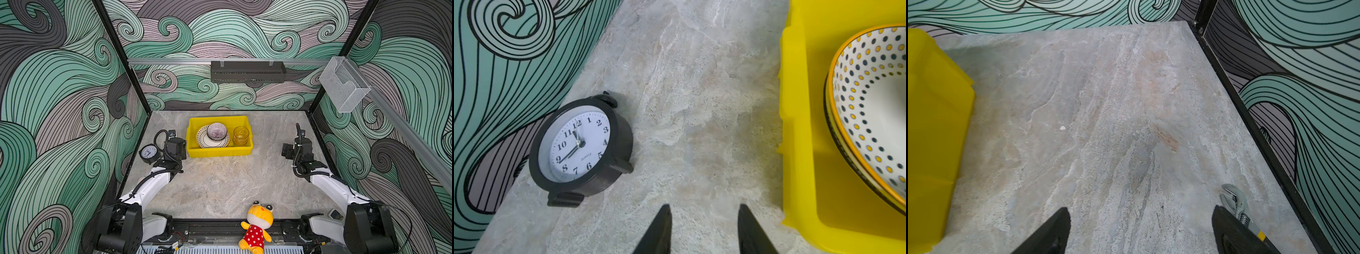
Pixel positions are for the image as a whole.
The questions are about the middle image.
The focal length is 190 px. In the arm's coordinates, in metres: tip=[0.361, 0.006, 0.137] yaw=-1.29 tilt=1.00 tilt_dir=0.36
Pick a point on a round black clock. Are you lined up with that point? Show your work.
Round black clock: pixel (579, 147)
Spot straight below the gripper: (716, 218)
Gap right in the image ≈ -0.157 m
Gap up in the image ≈ 0.069 m
Image right, in the arm's axes = (cos(yaw), sin(yaw)) = (cos(-1.29), sin(-1.29)) = (0.277, -0.961)
Image up, in the arm's axes = (-sin(yaw), cos(yaw)) = (0.961, 0.277)
Move = gap right · image right + gap up · image up = -0.157 · (0.277, -0.961) + 0.069 · (0.961, 0.277) = (0.023, 0.170) m
Target = tip + move = (0.361, 0.006) + (0.023, 0.170) = (0.384, 0.176) m
Length of the move = √(0.023² + 0.170²) = 0.172 m
Lined up (within 0.02 m)? 0.172 ≥ 0.02, so no
